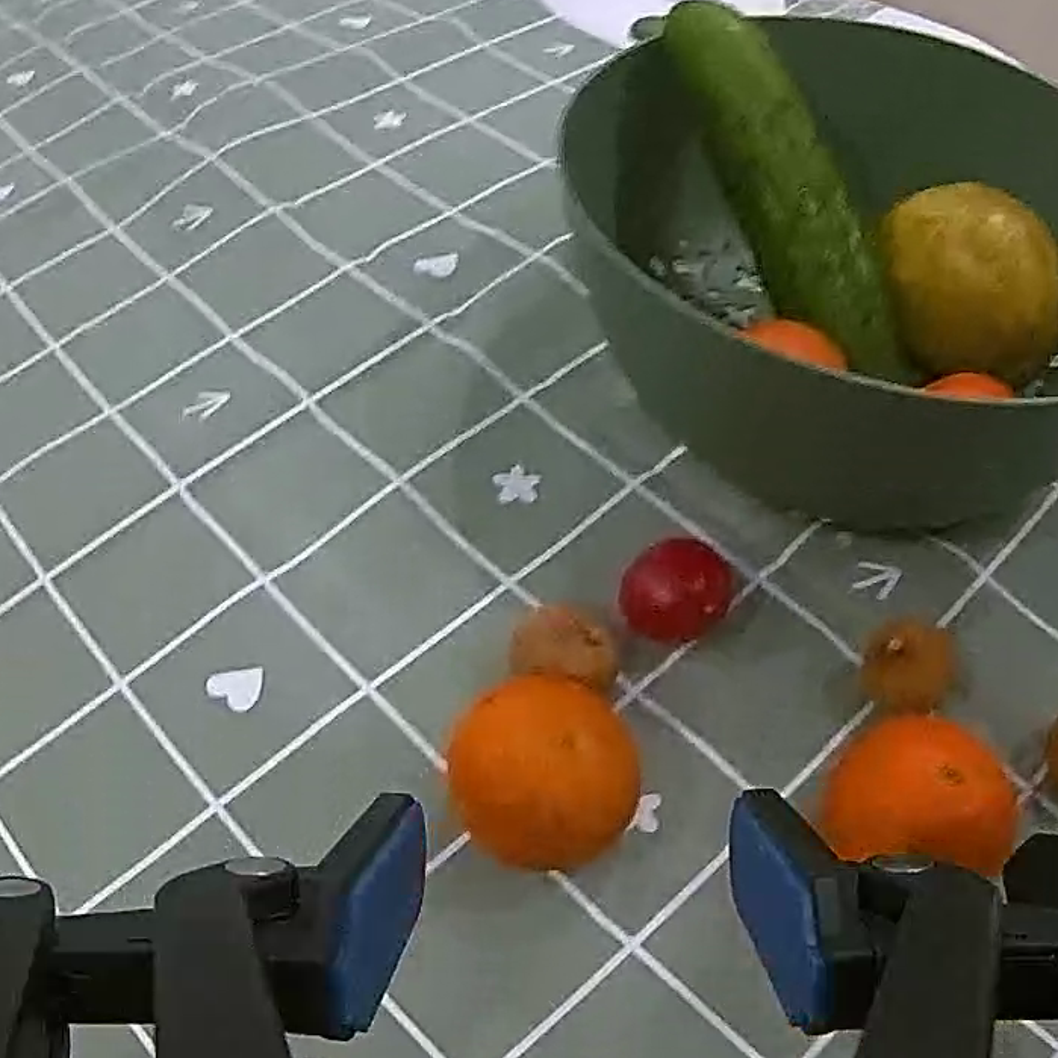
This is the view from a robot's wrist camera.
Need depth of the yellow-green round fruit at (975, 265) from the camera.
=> Around 31.8 cm.
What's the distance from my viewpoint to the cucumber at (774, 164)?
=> Around 32.1 cm.
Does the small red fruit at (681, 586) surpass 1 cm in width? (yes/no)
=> Yes.
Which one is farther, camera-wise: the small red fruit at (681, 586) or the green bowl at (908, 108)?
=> The green bowl.
